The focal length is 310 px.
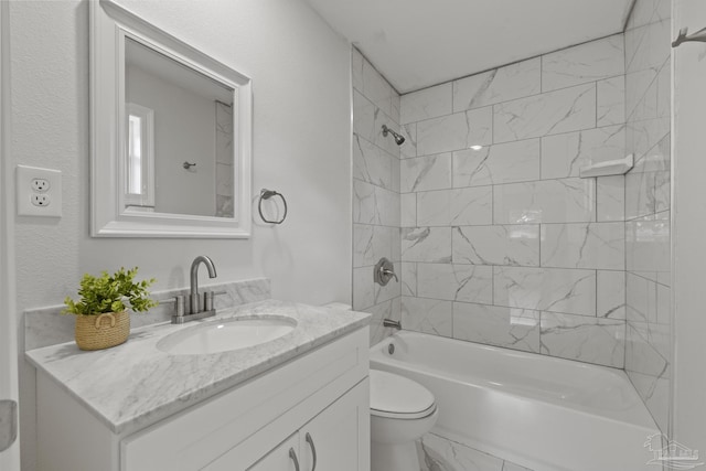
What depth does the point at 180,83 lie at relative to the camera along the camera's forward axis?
3.67ft

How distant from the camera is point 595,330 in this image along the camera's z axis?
1.95 meters

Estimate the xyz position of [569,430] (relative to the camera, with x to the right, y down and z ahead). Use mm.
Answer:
(970, 873, 1391)

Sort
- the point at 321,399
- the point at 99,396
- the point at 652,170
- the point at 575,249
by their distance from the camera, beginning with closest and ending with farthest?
the point at 99,396, the point at 321,399, the point at 652,170, the point at 575,249

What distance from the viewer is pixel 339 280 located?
1925 millimetres

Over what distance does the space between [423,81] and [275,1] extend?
4.55ft

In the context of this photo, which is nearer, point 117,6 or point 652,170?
point 117,6

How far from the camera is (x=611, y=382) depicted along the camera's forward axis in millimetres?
1784

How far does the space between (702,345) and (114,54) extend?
208 cm

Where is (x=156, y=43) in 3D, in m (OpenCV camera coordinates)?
(-0.65, -0.64, 1.03)

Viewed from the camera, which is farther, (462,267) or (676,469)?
(462,267)

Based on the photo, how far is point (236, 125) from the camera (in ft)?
4.22

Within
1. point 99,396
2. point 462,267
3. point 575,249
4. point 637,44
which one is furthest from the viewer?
point 462,267

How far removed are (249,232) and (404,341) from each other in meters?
1.62

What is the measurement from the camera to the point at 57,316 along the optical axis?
0.80 meters

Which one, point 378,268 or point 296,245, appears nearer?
point 296,245

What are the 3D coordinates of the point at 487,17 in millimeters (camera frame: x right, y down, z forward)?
(773, -1260, 1794)

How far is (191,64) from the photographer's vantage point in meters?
1.14

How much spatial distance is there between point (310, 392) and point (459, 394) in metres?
1.14

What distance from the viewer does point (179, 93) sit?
3.67 feet

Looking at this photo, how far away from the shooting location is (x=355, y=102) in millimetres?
2121

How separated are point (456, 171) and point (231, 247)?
1.84 metres

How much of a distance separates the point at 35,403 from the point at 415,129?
2.64 m
